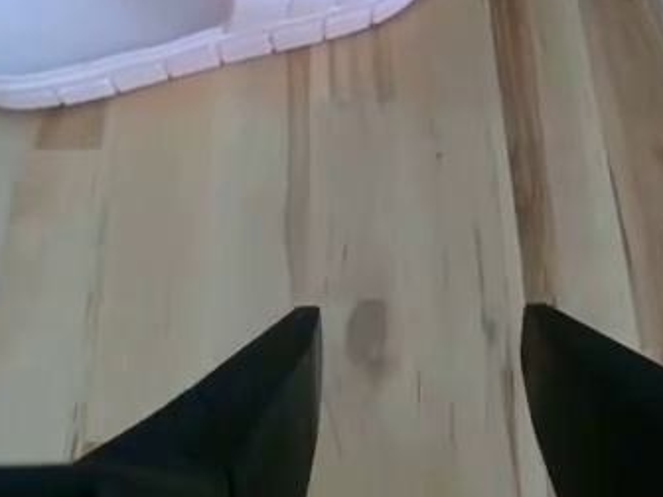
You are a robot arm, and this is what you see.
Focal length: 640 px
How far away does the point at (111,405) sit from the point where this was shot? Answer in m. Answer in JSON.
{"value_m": 0.259}
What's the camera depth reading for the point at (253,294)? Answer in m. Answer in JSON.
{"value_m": 0.268}
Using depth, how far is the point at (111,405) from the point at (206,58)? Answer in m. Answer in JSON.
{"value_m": 0.155}
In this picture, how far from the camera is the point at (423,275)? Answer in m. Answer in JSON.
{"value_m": 0.266}
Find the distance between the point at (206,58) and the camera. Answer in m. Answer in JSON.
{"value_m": 0.291}
